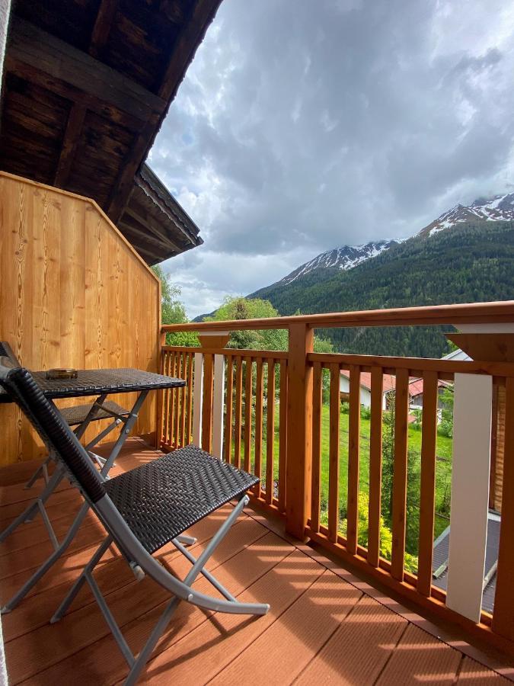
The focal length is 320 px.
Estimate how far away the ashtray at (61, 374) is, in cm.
153.7
